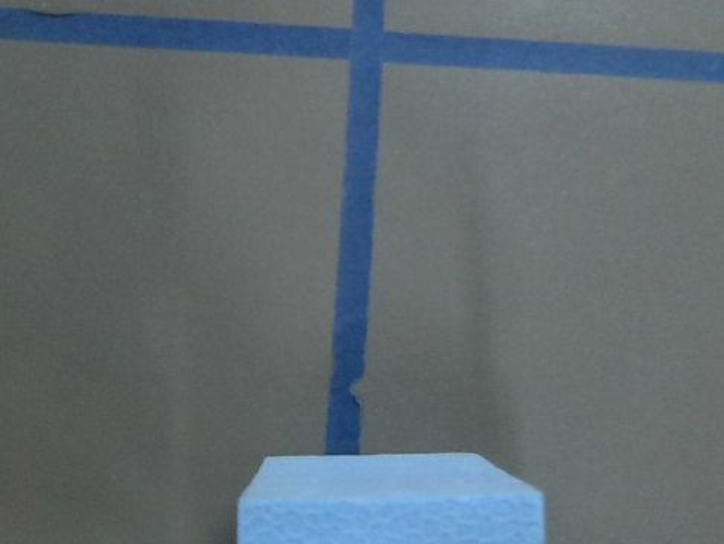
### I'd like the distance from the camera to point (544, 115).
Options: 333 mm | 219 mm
219 mm

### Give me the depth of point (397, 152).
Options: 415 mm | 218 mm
218 mm

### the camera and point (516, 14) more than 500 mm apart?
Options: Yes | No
No

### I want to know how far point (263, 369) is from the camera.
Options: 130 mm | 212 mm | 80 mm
212 mm

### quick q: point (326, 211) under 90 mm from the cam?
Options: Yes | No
No

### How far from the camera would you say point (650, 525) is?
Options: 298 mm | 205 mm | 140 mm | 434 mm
205 mm

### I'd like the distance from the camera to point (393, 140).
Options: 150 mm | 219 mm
219 mm

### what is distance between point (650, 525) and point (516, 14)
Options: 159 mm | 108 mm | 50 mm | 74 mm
159 mm

